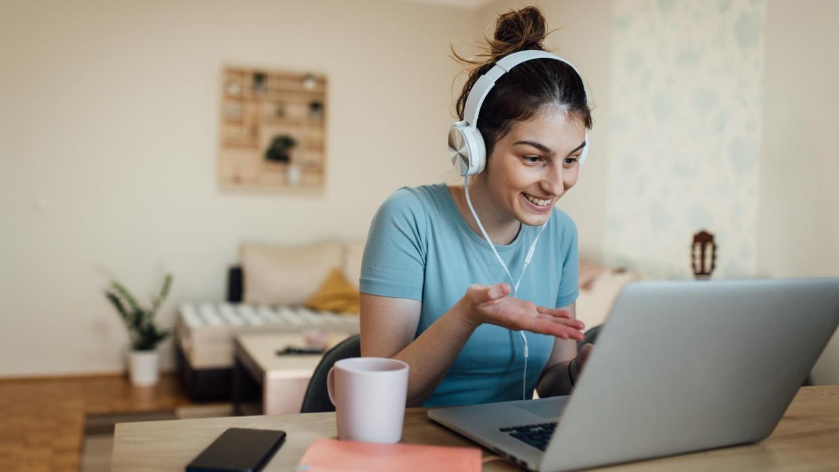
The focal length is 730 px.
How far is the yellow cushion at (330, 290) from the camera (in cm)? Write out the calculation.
Opposite edges: (305, 302), (359, 302)
Real size ≈ 33.1 cm
Size in the image = 359 - 305 = 54 px
Depth = focal length × real size / size in the image = 730 × 33.1 / 54 = 447.5 cm
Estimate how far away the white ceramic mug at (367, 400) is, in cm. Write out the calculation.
Opposite edges: (368, 357), (369, 443)
Real size ≈ 9.0 cm
Size in the image = √((369 - 368)² + (443 - 357)²) = 86 px
Depth = focal length × real size / size in the image = 730 × 9.0 / 86 = 76.4 cm
